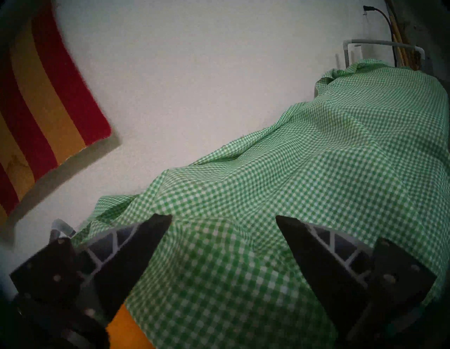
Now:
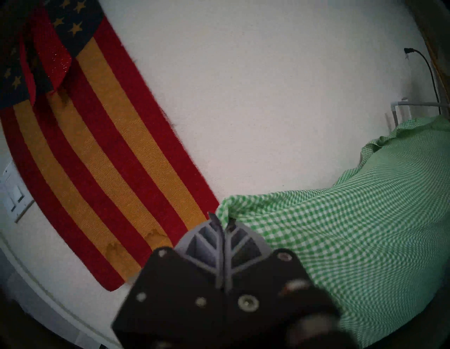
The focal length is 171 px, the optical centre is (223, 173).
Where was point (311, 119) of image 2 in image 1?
[248, 22]
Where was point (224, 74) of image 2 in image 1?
out of view
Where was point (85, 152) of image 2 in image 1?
out of view
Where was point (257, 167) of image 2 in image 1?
[168, 67]
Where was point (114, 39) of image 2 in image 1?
out of view
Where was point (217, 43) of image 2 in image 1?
out of view
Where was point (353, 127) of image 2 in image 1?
[299, 53]
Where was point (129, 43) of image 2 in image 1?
out of view
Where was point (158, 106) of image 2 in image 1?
out of view
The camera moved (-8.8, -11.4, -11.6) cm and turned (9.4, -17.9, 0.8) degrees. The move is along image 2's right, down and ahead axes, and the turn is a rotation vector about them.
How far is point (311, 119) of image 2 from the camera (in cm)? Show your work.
Match in image 1: (248, 22)
Lens distortion: too large to triangulate
Depth by eye ≈ 44.1 cm
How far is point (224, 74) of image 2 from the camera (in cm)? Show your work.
Match in image 1: out of view, so can't triangulate
Depth by eye ≈ 36.2 cm
